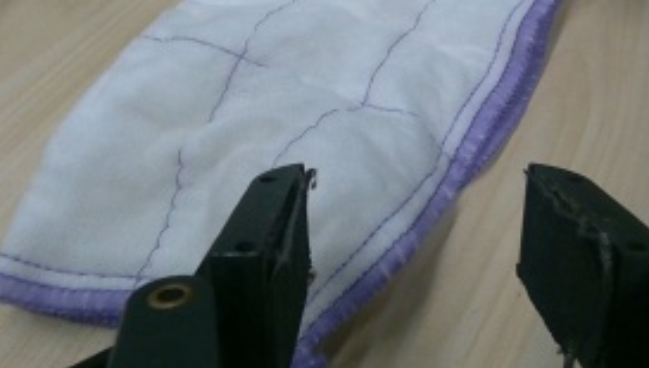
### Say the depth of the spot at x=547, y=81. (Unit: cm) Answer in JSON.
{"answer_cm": 17.7}

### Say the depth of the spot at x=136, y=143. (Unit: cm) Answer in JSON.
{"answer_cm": 15.5}

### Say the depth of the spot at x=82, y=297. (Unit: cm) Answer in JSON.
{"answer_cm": 14.1}

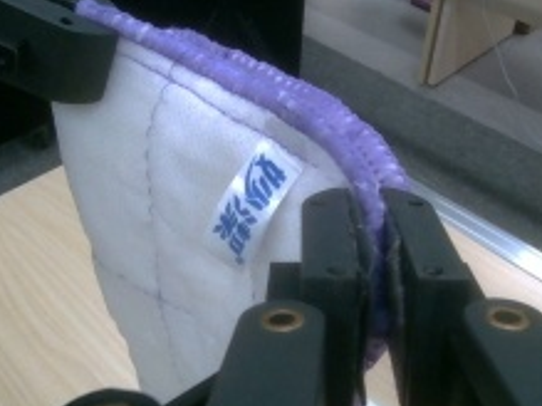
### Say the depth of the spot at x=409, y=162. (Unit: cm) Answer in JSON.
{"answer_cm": 153.8}

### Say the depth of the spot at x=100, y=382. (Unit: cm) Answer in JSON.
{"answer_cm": 41.8}

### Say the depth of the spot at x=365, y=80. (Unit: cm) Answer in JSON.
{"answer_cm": 183.6}

